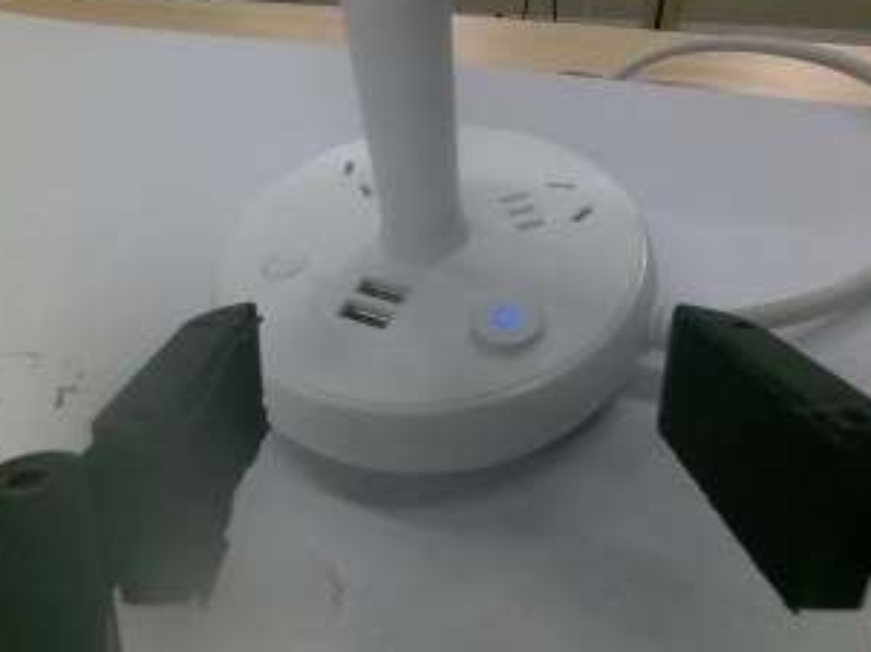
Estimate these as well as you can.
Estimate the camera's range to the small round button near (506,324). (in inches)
5.4 in
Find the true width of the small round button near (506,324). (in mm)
14 mm
